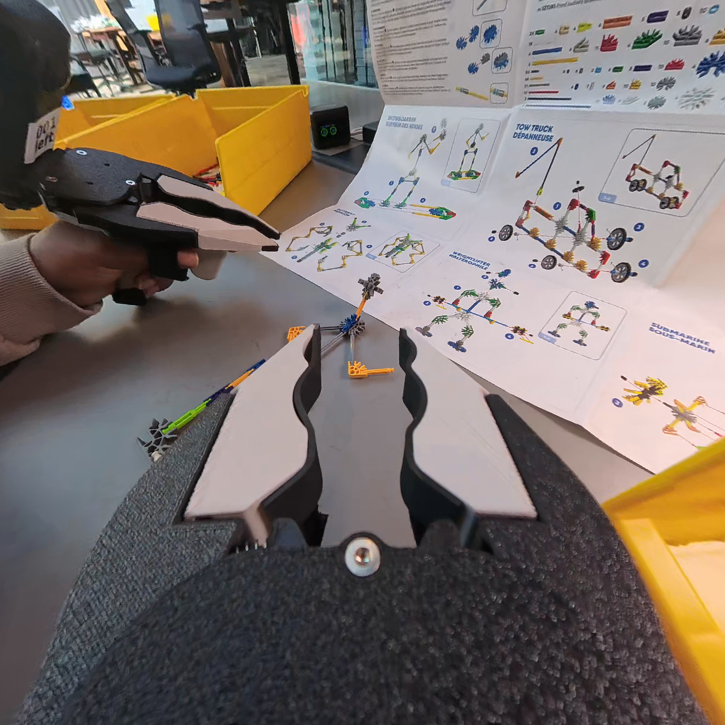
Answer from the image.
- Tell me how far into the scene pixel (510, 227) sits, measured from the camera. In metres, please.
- about 0.327 m
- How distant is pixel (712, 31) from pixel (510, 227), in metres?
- about 0.162 m
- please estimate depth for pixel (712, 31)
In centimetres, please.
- about 19.7 cm
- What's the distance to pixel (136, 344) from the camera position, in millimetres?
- about 279 mm
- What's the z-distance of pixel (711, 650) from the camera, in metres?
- about 0.093 m
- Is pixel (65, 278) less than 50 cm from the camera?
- yes
